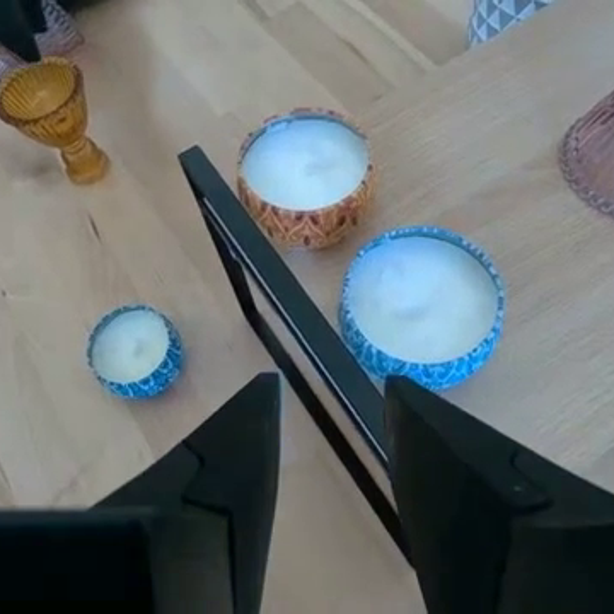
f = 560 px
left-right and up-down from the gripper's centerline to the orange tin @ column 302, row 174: 3 millimetres to the left and 23 millimetres up.
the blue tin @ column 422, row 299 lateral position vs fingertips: 42 millimetres to the right.
